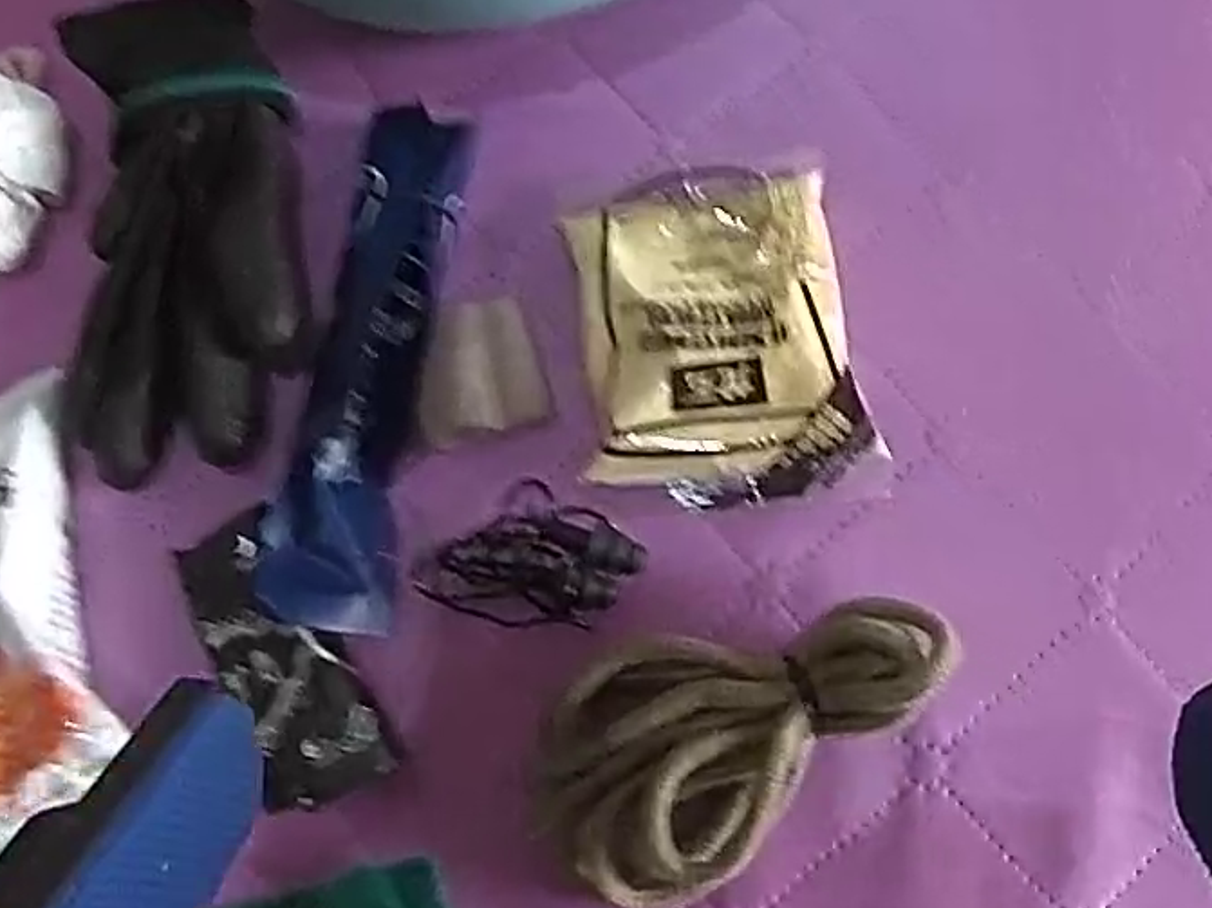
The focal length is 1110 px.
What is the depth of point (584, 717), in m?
0.245
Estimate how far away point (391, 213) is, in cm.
29.4
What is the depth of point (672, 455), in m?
0.273
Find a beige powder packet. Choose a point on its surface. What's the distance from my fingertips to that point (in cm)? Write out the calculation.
Where the fingertips would meet: pixel (736, 673), depth ≈ 12.9 cm
Beige powder packet: pixel (721, 381), depth ≈ 28.0 cm
Forward = object depth - fingertip depth = 28.0 - 12.9 = 15.1 cm
Right of the fingertips ≈ -0.2 cm
Down from the fingertips ≈ -3.3 cm
Distance = sqrt(forward^2 + right^2 + down^2) = sqrt(15.1^2 + (-0.2)^2 + (-3.3)^2) = 15.5 cm
